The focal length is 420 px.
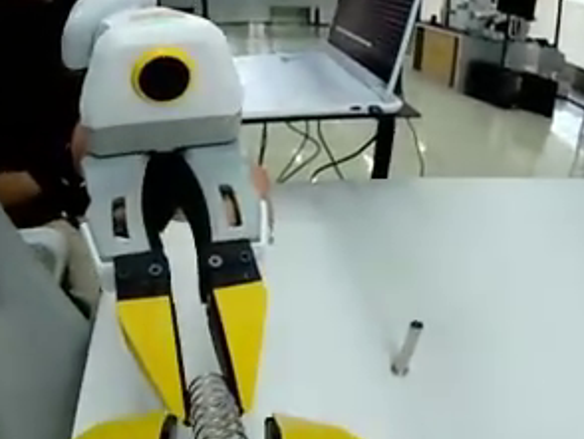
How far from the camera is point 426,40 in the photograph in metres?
4.743

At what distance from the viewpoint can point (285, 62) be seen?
28.97 inches

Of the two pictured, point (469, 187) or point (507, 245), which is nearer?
point (507, 245)

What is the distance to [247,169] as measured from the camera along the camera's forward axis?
203 millimetres

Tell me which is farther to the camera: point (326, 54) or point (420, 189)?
point (326, 54)

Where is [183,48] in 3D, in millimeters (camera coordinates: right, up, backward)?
(-43, 72, -162)

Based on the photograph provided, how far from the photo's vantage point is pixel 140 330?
0.140 metres

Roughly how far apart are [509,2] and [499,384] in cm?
487.6

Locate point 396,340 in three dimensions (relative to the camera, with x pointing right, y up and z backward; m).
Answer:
(0.102, -0.113, -0.383)

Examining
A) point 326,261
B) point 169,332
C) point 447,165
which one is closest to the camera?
point 169,332

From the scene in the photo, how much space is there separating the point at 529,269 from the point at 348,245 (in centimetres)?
25.2

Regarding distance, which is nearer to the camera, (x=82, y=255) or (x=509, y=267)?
(x=509, y=267)

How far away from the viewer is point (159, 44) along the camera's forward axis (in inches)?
6.21

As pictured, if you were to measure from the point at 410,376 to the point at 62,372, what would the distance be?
304 millimetres

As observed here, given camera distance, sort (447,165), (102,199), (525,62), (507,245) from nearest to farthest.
(102,199) < (507,245) < (447,165) < (525,62)

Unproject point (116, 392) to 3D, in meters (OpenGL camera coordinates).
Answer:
(-0.140, -0.143, -0.302)

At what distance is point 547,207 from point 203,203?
0.683m

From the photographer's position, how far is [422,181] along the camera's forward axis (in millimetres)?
685

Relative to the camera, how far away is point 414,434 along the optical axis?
0.967ft

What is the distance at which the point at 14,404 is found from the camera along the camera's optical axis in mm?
243

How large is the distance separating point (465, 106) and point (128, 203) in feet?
15.181

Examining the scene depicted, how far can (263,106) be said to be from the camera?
0.526 m

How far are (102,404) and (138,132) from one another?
0.234 m
